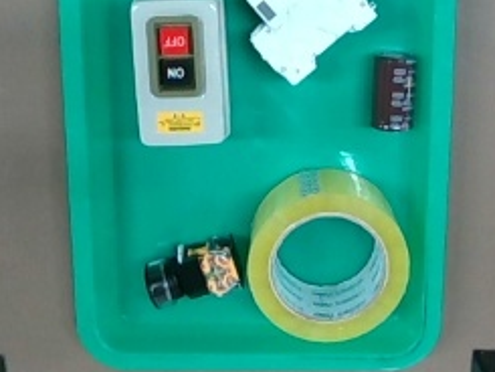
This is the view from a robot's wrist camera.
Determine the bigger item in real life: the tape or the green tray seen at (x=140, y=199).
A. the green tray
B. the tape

A

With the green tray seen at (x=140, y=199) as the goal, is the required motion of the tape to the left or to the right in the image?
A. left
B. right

A

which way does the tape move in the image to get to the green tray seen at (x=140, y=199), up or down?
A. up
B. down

A

